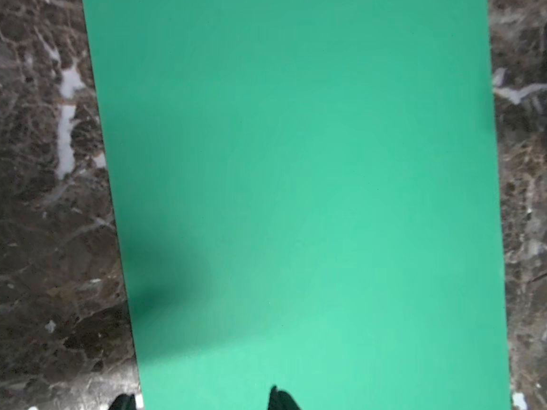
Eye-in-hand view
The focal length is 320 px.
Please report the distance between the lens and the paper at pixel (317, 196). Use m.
0.158 m.
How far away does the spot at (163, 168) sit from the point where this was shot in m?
0.123 m.
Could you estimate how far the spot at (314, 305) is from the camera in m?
0.157 m.
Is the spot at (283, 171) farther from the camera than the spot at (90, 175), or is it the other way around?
The spot at (283, 171).
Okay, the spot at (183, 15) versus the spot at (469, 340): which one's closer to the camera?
The spot at (183, 15).
